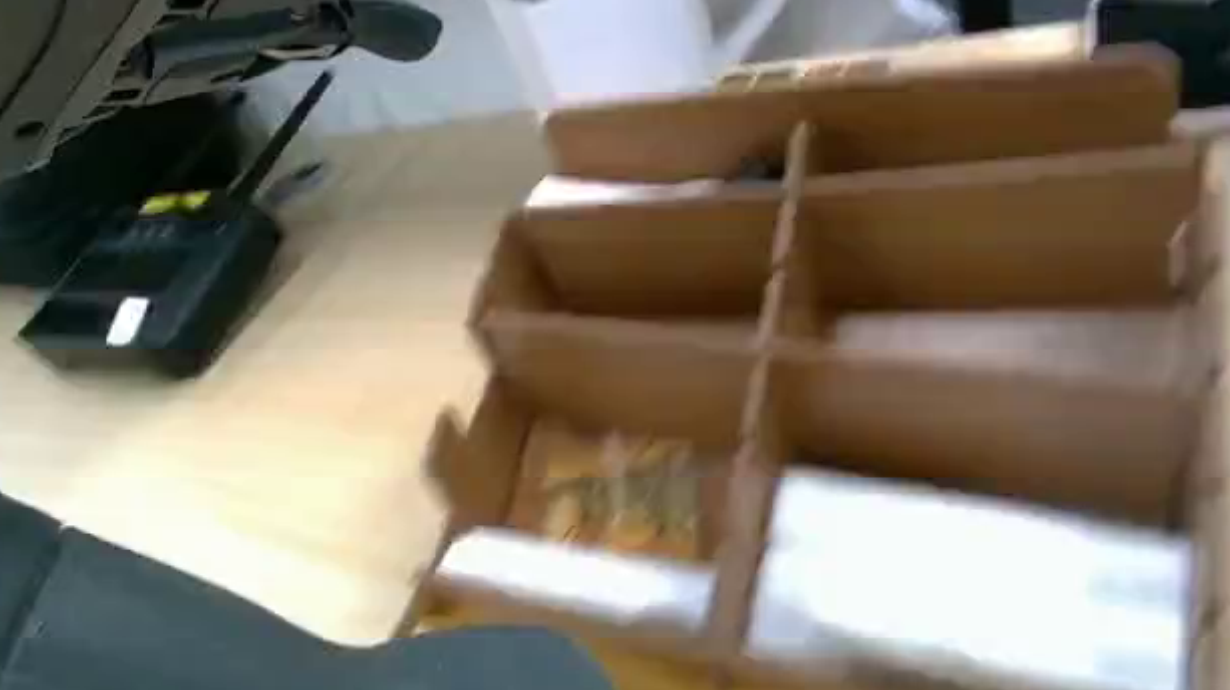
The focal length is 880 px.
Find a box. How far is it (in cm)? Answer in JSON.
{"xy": [905, 305], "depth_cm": 27.5}
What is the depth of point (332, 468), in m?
0.437
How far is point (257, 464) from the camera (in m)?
0.463
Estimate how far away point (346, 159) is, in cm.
75.7
